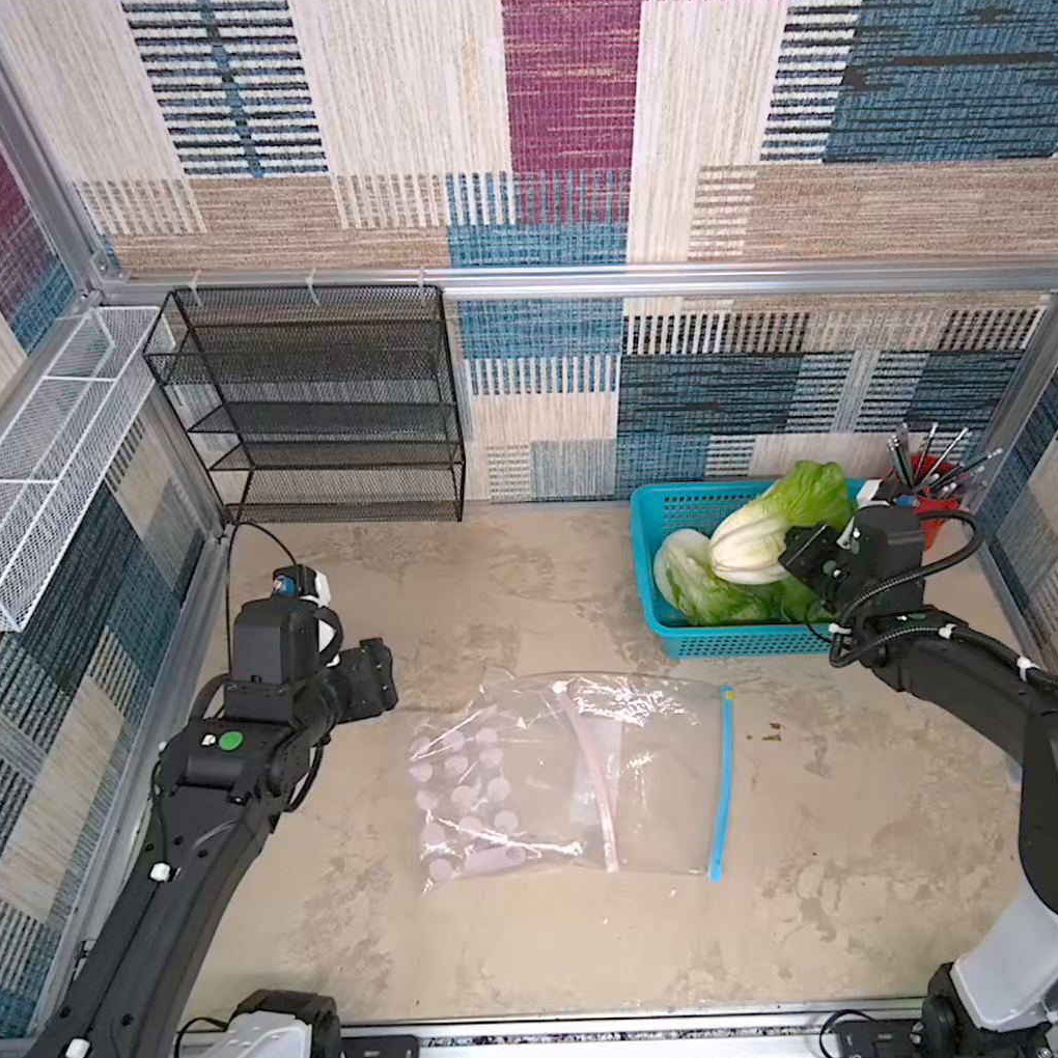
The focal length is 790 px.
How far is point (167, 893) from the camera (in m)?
0.46
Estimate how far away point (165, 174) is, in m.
0.86
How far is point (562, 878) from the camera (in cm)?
84.7
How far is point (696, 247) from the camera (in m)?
0.95
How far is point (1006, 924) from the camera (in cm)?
59.8
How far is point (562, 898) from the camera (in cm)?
85.3
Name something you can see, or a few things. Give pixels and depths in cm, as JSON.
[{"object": "clear blue-zip bag", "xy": [657, 756], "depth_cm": 95.5}, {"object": "black wire shelf rack", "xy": [313, 401], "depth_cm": 111.3}]
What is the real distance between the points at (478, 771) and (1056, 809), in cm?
57.9
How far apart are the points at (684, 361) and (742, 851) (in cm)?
63.5
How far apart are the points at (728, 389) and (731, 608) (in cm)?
33.2
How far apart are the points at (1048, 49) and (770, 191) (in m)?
0.29
